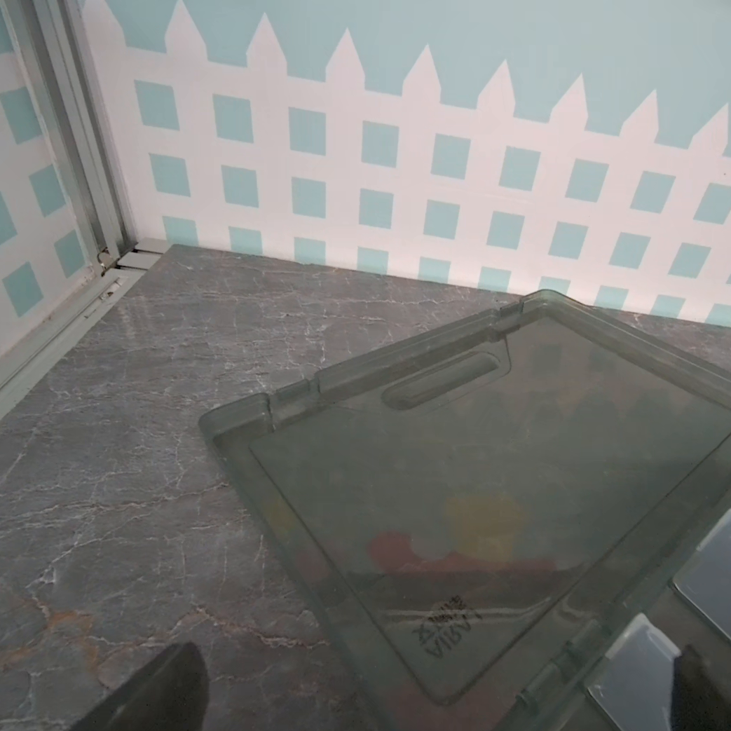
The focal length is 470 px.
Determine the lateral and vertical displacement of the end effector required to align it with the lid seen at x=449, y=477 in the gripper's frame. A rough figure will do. You'd move 1 centimeter right and 6 centimeters down.
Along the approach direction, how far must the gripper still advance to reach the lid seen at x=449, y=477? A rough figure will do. 16 centimeters.
